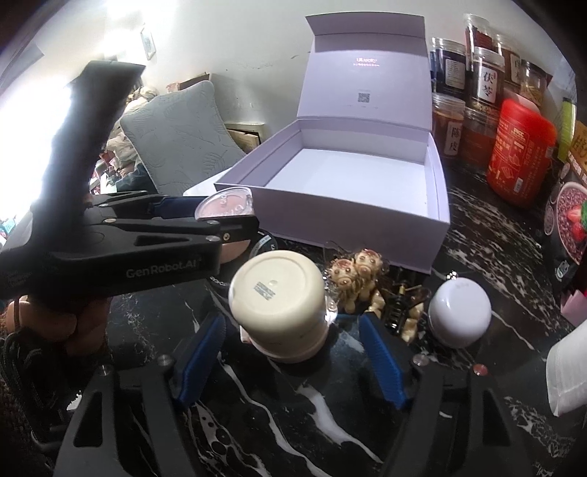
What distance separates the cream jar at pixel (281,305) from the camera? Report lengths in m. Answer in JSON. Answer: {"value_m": 0.109}
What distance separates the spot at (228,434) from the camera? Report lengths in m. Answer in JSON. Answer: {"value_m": 0.117}
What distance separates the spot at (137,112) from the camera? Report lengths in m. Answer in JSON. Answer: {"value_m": 0.595}
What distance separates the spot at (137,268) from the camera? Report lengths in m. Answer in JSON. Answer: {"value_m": 0.077}
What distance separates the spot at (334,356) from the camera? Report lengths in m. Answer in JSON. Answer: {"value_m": 0.148}
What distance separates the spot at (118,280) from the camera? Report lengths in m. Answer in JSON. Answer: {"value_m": 0.072}
